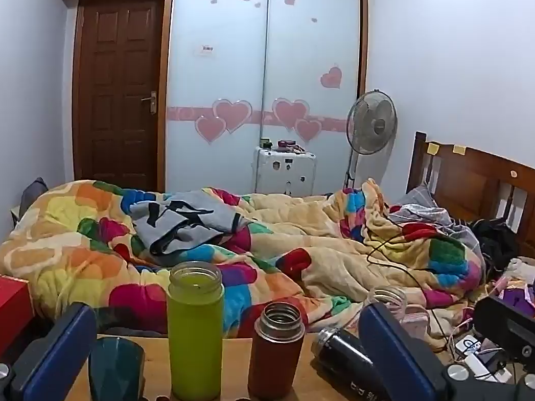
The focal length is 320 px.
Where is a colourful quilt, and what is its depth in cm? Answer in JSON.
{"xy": [317, 253], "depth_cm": 79.5}
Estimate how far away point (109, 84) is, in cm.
254.5
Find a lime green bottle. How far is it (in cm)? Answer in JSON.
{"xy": [195, 285], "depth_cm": 30.3}
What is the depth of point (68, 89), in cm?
247.1
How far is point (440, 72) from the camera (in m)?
1.33
